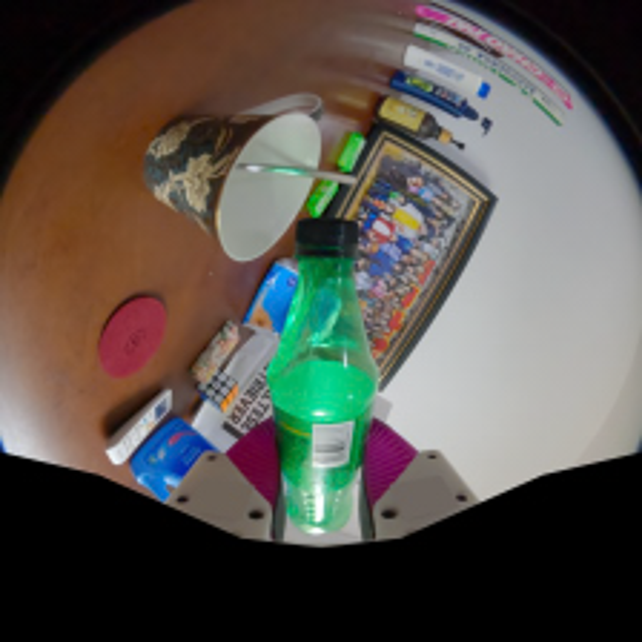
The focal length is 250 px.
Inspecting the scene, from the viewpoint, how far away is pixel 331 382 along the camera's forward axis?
96mm

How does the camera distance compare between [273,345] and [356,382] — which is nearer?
[356,382]

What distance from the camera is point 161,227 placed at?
0.16 m

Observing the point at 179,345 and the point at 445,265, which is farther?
the point at 445,265

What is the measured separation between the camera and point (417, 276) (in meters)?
0.57

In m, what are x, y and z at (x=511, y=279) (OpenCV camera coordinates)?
(0.531, -0.114, 0.542)

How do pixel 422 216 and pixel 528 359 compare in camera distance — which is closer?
pixel 422 216

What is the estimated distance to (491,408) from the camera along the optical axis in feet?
2.16

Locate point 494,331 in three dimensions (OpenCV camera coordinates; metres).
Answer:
(0.497, 0.031, 0.595)

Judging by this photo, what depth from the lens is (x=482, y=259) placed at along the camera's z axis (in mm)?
554

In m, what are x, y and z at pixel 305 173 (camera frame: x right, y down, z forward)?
(-0.011, -0.100, 0.150)

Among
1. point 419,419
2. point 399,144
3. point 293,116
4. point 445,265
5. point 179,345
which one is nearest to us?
point 293,116

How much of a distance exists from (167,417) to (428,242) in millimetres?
645

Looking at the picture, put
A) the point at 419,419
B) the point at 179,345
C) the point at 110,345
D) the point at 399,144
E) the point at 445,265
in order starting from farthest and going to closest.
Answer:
the point at 419,419, the point at 445,265, the point at 399,144, the point at 179,345, the point at 110,345

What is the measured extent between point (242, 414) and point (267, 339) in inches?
6.97

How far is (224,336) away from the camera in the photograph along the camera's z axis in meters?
0.37

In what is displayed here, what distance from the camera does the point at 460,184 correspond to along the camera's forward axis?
0.47 metres

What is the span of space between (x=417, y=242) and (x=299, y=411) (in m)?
0.55

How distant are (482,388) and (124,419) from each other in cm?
87.1

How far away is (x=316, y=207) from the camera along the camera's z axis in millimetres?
418

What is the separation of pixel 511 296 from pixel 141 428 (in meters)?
0.85

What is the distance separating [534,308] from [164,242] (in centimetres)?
85.2

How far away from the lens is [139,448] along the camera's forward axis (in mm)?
262
